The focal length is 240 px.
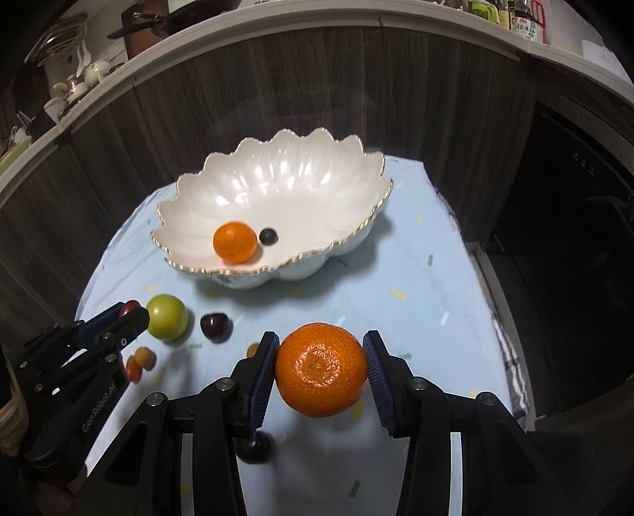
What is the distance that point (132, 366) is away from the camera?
0.186 metres

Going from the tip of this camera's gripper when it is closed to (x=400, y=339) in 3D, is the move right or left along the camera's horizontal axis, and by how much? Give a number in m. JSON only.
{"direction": "right", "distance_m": 0.067}

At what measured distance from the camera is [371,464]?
0.135 metres

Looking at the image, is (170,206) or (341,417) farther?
(170,206)

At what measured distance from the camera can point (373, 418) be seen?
159 millimetres

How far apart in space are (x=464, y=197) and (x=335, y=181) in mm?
523

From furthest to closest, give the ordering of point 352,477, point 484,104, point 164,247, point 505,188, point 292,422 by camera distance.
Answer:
point 505,188 > point 484,104 > point 164,247 > point 292,422 > point 352,477

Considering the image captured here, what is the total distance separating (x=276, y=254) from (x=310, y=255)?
3.88 inches

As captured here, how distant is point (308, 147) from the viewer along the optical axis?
34.2 cm

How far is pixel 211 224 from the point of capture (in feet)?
1.018

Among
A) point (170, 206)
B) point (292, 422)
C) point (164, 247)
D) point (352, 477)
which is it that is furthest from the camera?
point (170, 206)

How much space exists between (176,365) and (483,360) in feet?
0.935

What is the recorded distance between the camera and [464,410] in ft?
0.198

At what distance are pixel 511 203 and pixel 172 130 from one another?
960 mm

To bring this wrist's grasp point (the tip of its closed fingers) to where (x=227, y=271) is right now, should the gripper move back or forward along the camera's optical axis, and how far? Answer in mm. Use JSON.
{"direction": "forward", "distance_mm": 46}

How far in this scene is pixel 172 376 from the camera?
19.2cm

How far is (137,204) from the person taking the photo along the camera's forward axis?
64.2cm

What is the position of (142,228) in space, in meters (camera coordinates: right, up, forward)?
(-0.315, 0.079, 0.344)

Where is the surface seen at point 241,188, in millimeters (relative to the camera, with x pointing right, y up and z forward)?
(-123, 132, 352)

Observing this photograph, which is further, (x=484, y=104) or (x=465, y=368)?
(x=484, y=104)

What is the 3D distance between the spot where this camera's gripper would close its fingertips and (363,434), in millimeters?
92

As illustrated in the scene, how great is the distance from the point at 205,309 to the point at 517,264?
765 millimetres

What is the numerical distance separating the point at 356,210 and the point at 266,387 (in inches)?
9.24

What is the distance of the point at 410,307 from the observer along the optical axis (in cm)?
21.4

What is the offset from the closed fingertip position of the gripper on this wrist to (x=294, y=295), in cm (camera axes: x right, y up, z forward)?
(-2.7, 1.4, 11.0)

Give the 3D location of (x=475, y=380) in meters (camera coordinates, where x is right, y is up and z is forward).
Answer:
(0.128, -0.089, 0.159)
